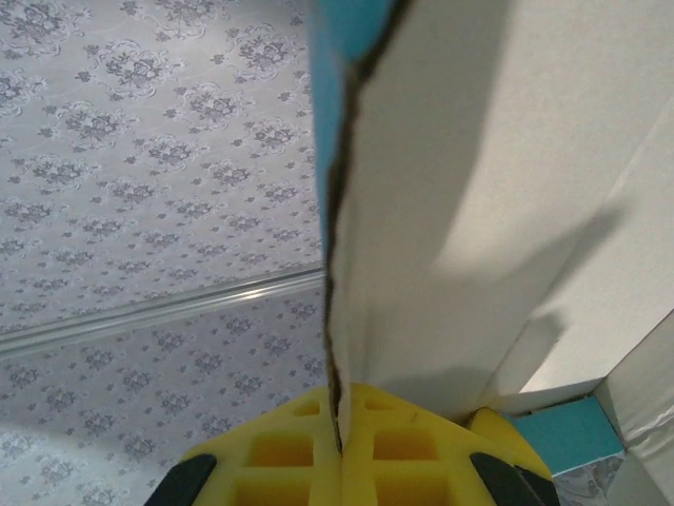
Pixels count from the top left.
<question>how much further is point (92, 348) than point (213, 198) from the cam
Report lengths in cm. A rough figure will do. Answer in a sentence.</question>
<answer>The depth gap between point (213, 198) and the farther point (92, 348) is 17 cm.</answer>
<question>how much further is point (171, 315) than point (102, 30) from the cam
Report lengths in cm. A rough figure will do. Answer in a sentence.</question>
<answer>The depth gap between point (102, 30) and the farther point (171, 315) is 43 cm.</answer>
<question>how much further is point (251, 317) than point (100, 266) from the cam
Report lengths in cm. A rough figure will do. Answer in a sentence.</question>
<answer>The depth gap between point (100, 266) and the farther point (251, 317) is 16 cm.</answer>
<question>From this vantage point, how far off is point (55, 315)? Report lengths in cm. A rough figure will do. Answer in a sentence.</question>
<answer>The depth of point (55, 315) is 74 cm.</answer>
<question>From point (102, 30), how far is point (100, 266)? Report lengths in cm. A rough figure will do. Answer in a sentence.</question>
<answer>The direct distance between point (102, 30) and point (100, 266) works out to 40 cm.</answer>
<question>So how far is point (251, 317) from point (213, 198)? Report lengths in cm. A rough figure will do. Answer in a sentence.</question>
<answer>The distance from point (251, 317) to point (213, 198) is 30 cm.</answer>
